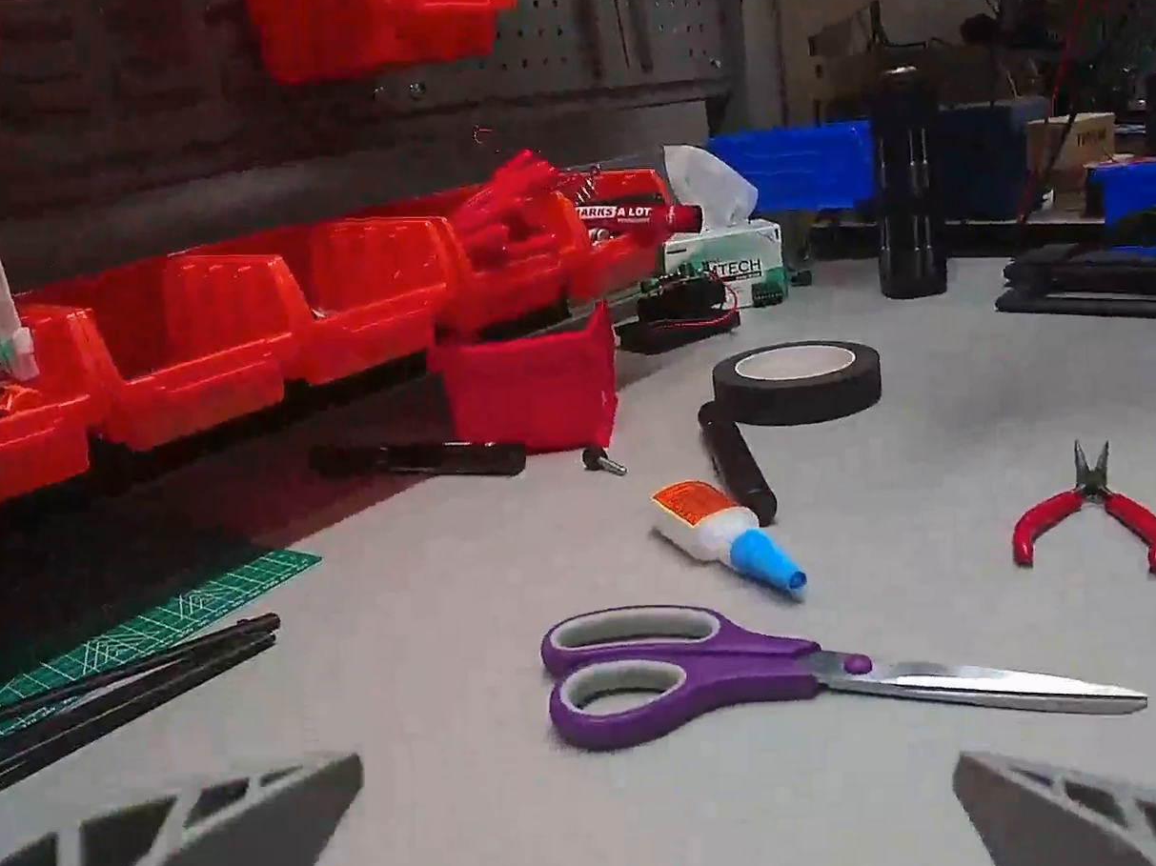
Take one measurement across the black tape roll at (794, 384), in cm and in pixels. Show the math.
Actual span ≈ 10.6 cm
Opposite edges: (714, 388), (880, 377)
Span in pixels = √((880 - 714)² + (388 - 377)²) = 166 px
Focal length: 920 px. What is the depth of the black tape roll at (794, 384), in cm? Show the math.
Depth = focal length · actual span / span in pixels = 920 · 10.6 / 166 = 58.7 cm
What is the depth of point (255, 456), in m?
0.68
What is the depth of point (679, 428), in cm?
60.5
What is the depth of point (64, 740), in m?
0.34
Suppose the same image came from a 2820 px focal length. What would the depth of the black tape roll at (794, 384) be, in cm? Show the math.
Depth = focal length · actual span / span in pixels = 2820 · 10.6 / 166 = 180.1 cm
